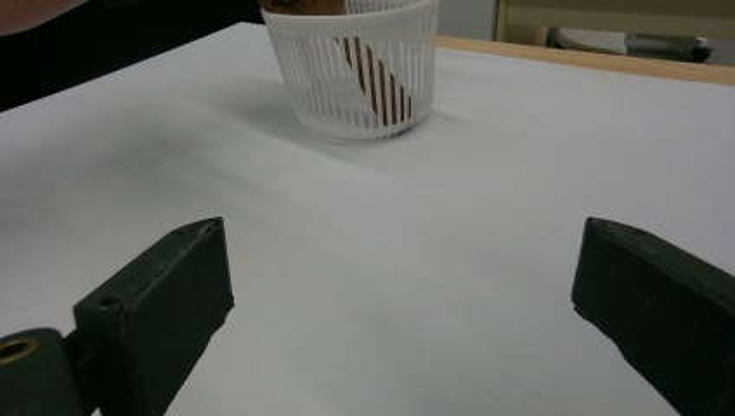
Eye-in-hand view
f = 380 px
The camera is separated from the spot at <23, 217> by 28 centimetres.
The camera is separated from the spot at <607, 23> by 118 centimetres.
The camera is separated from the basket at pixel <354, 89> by 27 centimetres.
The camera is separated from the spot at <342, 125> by 29 centimetres.
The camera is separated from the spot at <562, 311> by 17 centimetres.
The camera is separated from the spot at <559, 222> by 21 centimetres.
